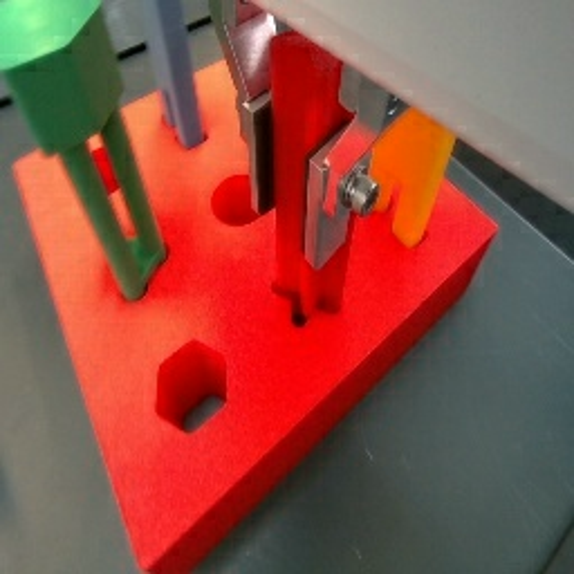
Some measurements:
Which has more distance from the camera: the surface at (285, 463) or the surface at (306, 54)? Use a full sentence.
From the camera's viewpoint, the farther of the surface at (306, 54) and the surface at (285, 463) is the surface at (285, 463).
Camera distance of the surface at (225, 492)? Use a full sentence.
Along the camera's viewing axis, the surface at (225, 492) is 147 mm out.
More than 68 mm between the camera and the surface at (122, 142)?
yes
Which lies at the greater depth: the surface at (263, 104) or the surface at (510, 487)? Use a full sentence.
In this photo, of the surface at (263, 104) and the surface at (510, 487), the more distant one is the surface at (510, 487).
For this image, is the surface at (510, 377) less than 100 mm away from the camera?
no
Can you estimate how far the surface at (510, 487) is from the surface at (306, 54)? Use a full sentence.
The actual distance between the surface at (306, 54) and the surface at (510, 487) is close to 200 mm.
